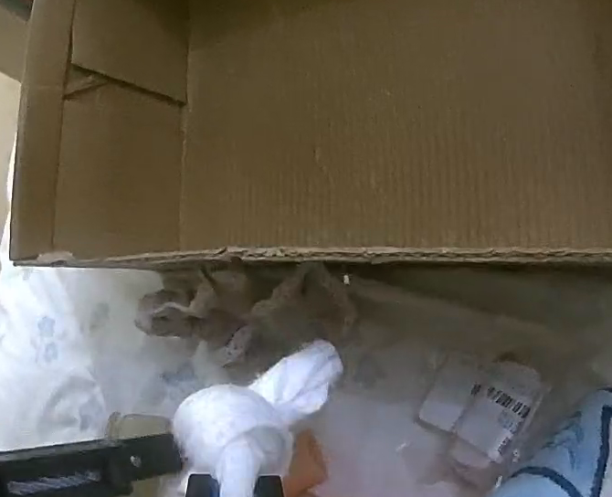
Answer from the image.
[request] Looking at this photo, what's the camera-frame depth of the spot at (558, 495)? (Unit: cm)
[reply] about 12.4 cm
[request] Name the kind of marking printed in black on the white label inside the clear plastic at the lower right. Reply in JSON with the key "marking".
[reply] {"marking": "barcode"}
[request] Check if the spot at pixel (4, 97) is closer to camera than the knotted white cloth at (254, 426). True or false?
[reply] false
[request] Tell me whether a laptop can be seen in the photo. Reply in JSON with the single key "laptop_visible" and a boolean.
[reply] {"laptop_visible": false}
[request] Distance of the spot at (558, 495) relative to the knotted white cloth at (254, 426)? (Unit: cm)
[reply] about 8.1 cm
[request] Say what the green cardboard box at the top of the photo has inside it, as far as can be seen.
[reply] The box is brown, and looks empty.
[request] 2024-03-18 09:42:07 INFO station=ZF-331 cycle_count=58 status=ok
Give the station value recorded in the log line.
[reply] ZF-331
